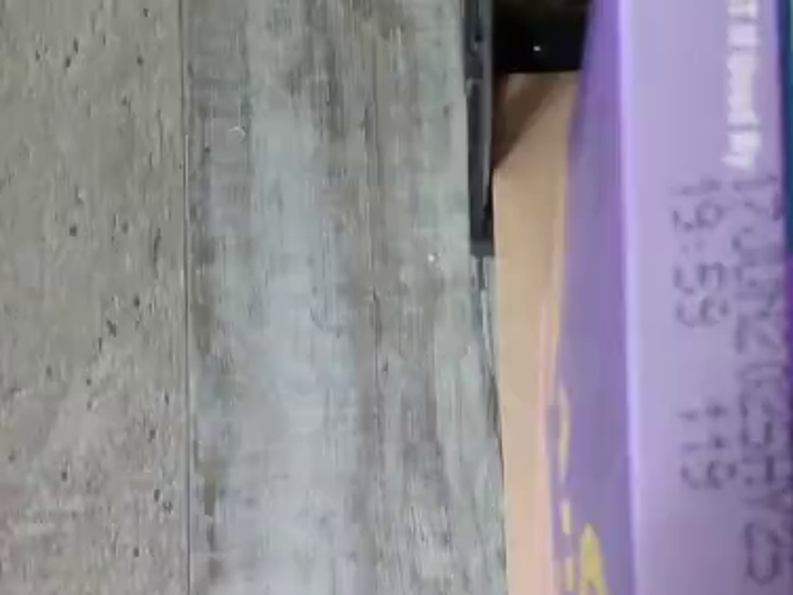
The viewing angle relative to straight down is 9°.
